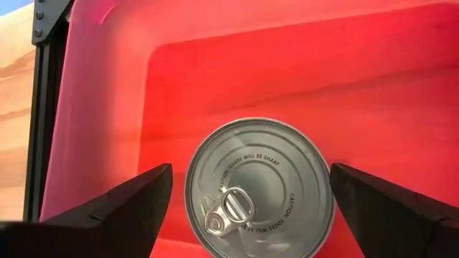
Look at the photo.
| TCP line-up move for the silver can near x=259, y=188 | 5 millimeters to the right / 15 millimeters down |
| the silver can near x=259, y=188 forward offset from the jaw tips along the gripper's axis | 9 millimeters |
